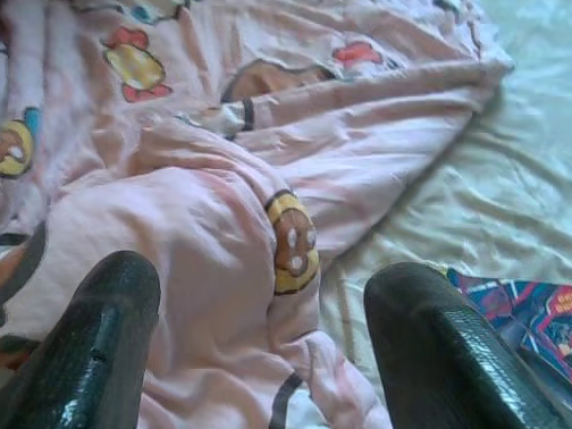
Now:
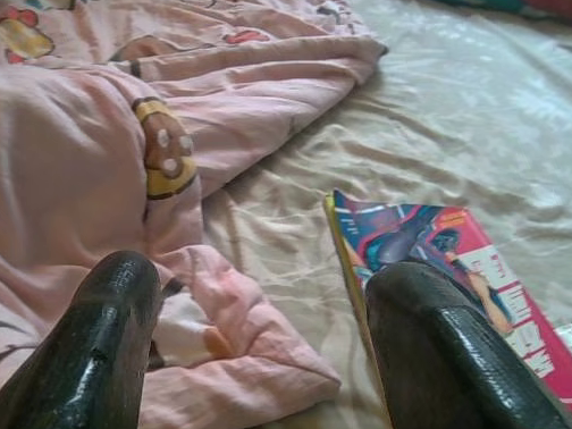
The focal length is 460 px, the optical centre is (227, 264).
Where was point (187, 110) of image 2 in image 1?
[310, 187]
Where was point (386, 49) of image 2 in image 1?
[511, 68]
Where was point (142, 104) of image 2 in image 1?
[274, 203]
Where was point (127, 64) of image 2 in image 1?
[241, 106]
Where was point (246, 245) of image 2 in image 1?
[358, 330]
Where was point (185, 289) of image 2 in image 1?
[303, 386]
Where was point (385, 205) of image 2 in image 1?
[498, 282]
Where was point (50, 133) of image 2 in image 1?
[199, 261]
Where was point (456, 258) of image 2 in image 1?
[570, 352]
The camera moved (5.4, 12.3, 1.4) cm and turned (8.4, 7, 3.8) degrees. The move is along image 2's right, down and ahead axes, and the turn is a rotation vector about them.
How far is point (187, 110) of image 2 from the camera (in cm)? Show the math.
Same point in image 1: (310, 187)
Lens distortion: small
With the camera's turn undone = (310, 187) rotated by (-8.4, -7, -3.8) degrees = (249, 252)
Shift in y = 252 - 110 = 142 px
Pixels from centre = 252 - 264 = -12 px
Depth = (focal length * move down - pixels from centre * move ahead) / shift = (460 * 12.3 - (-12) * 1.4) / 142 = (5658 - (-16.8)) / 142 = 5674.8 / 142 = 40.0 cm
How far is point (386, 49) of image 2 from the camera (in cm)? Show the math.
Same point in image 1: (511, 68)
Lens distortion: too large to triangulate
Estimated depth ≈ 64.4 cm
